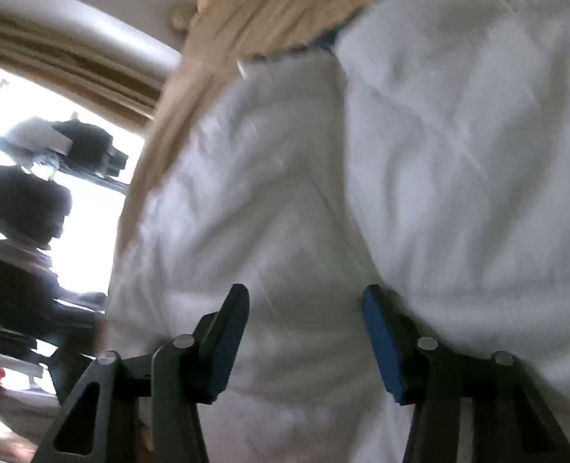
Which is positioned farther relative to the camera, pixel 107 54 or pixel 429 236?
pixel 107 54

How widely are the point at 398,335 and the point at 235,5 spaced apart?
0.82 meters

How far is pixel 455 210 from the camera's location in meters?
0.11

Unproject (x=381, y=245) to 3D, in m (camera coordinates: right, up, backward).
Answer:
(0.051, -0.008, -0.137)

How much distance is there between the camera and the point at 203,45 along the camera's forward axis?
600mm

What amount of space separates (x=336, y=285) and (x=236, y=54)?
0.44 meters

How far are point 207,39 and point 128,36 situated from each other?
3.053ft

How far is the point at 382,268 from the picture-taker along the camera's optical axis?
13.6cm

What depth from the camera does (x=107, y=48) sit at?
101.7cm

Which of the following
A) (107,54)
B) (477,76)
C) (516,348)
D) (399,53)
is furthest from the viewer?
(107,54)

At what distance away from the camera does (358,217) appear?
0.15 meters

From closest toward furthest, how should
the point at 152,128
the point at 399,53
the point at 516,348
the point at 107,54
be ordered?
1. the point at 516,348
2. the point at 399,53
3. the point at 152,128
4. the point at 107,54

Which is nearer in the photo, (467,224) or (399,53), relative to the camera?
(467,224)

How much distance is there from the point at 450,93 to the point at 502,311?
11.3 centimetres

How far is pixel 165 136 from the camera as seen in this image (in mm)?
519

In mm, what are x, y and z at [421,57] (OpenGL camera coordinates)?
(82, 106, -126)

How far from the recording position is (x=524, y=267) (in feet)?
0.26

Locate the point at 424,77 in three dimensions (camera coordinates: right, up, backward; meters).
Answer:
(0.080, 0.089, -0.124)

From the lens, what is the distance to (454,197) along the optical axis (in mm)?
107

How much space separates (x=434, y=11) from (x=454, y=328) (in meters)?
0.20

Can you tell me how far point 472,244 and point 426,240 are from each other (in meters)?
0.02

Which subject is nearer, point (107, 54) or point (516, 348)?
point (516, 348)

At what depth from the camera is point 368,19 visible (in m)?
0.15
